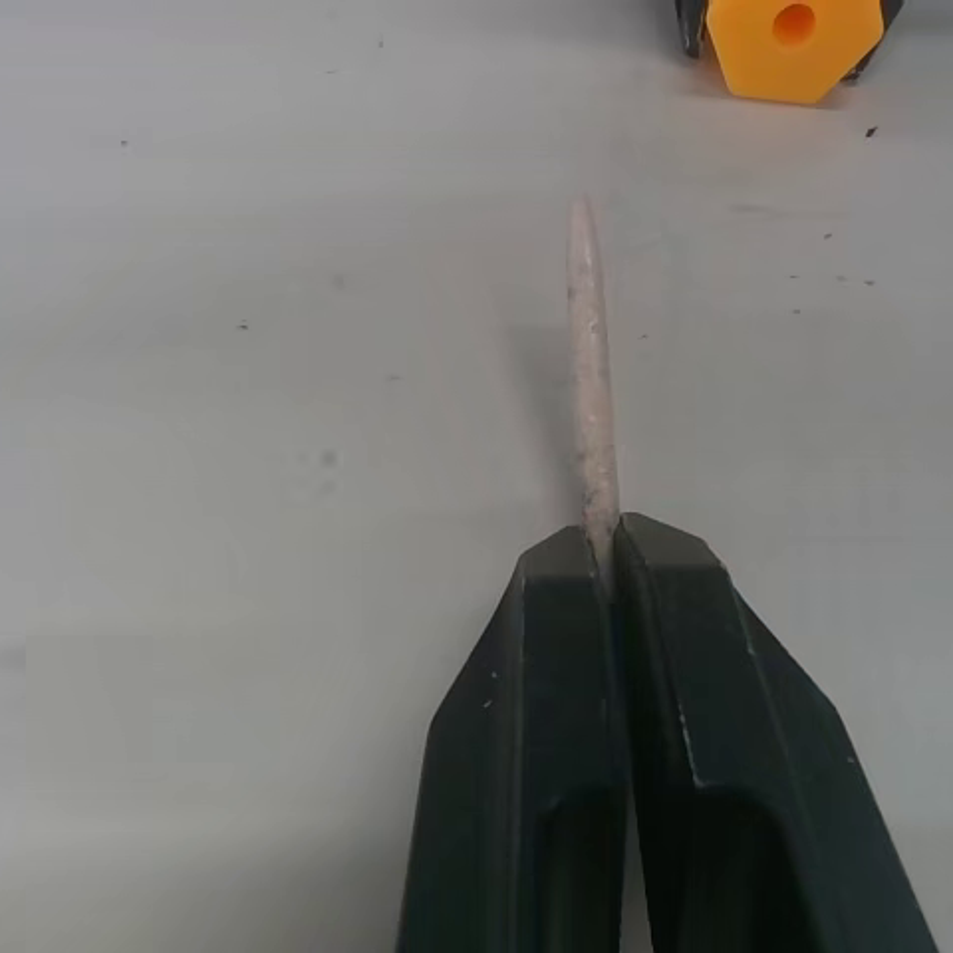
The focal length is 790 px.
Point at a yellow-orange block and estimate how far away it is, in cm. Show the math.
Pixel: (783, 50)
Endpoints: (715, 51), (866, 51)
Size in the image = 866 - 715 = 151 px
Actual size ≈ 2.8 cm
Distance = focal length × actual size / size in the image = 790 × 2.8 / 151 = 14.6 cm
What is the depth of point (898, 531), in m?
0.11
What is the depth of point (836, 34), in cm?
14.4
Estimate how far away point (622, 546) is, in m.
0.09
